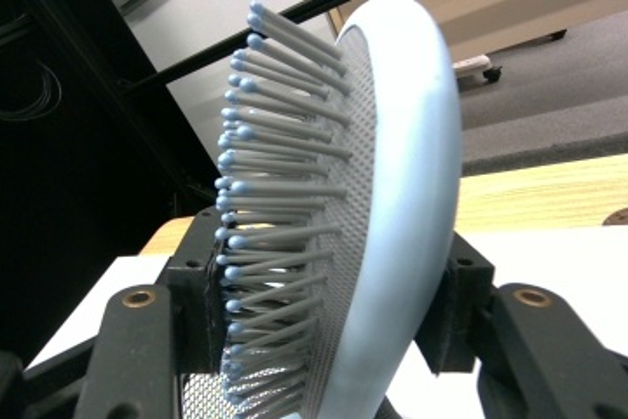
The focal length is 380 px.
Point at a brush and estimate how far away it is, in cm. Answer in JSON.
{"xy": [339, 161], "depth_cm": 7.9}
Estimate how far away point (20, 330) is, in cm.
119.2
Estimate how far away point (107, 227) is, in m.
1.43
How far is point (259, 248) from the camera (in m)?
0.09
